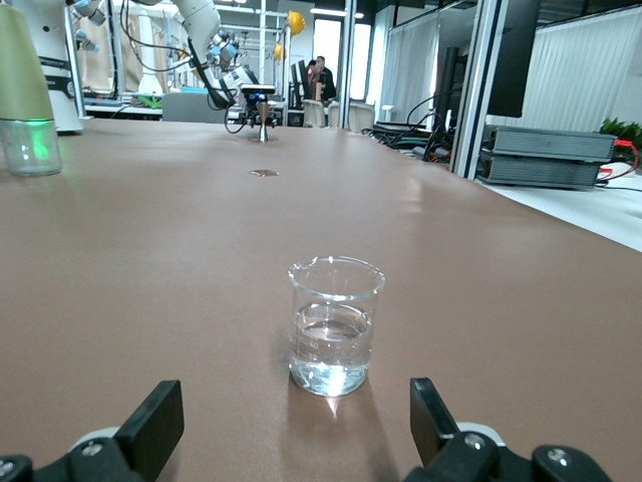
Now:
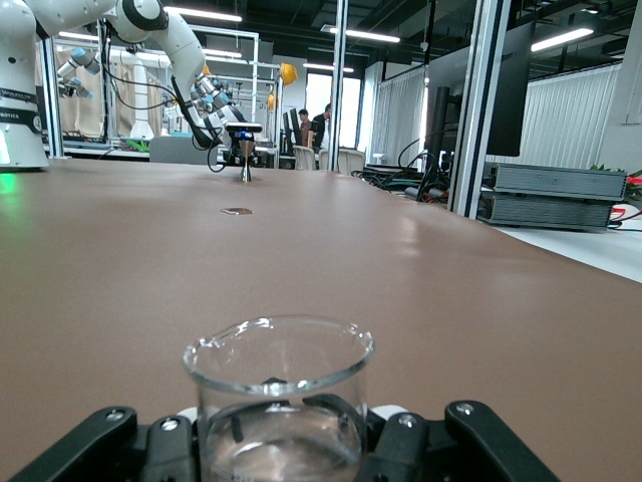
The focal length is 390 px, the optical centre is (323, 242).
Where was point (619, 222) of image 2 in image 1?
[606, 181]
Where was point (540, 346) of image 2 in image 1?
[501, 279]
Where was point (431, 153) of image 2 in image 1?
[439, 113]
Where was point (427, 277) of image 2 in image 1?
[425, 230]
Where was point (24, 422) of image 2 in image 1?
[176, 315]
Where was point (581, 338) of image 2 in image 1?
[533, 275]
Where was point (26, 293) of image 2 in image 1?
[131, 242]
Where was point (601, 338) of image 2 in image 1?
[548, 275]
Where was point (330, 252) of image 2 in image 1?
[347, 210]
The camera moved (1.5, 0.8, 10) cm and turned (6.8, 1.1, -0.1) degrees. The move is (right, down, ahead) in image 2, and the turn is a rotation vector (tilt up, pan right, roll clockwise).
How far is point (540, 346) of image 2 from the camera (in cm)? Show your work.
Same point in image 1: (501, 279)
Lens distortion: small
Corrected for the turn = (501, 279) rotated by (-6.8, -1.1, 0.1) degrees = (495, 326)
Parallax in x = 495 - 540 = -45 px
Pixels from centre = 495 - 323 = 172 px
Depth = (focal length · move right - pixels from centre · move ahead) / parallax = (390 · 1.5 - 172 · 10) / (-45) = (585 - 1720) / (-45) = -1135 / (-45) = 25.2 cm
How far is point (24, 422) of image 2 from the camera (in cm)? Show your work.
Same point in image 1: (176, 315)
Lens distortion: small
Corrected for the turn = (176, 315) rotated by (-6.8, -1.1, 0.1) degrees = (163, 365)
Parallax in x = 163 - 24 = 139 px
Pixels from centre = 163 - 323 = -160 px
Depth = (focal length · move right - pixels from centre · move ahead) / parallax = (390 · 1.5 - (-160) · 10) / 139 = (585 - (-1600)) / 139 = 2185 / 139 = 15.7 cm
